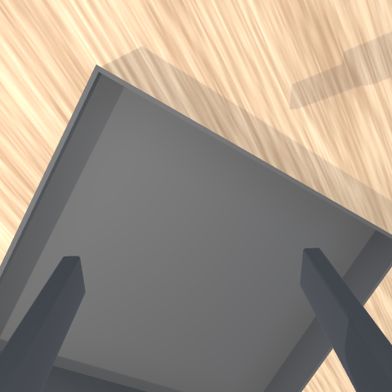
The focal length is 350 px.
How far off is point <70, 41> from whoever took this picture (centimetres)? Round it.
22 cm
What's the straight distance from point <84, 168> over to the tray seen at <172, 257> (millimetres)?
96 mm
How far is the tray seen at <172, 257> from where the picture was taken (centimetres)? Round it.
27 cm
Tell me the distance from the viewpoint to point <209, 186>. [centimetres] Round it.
26 cm
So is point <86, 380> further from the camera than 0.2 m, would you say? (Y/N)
Y
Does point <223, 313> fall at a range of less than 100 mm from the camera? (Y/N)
N
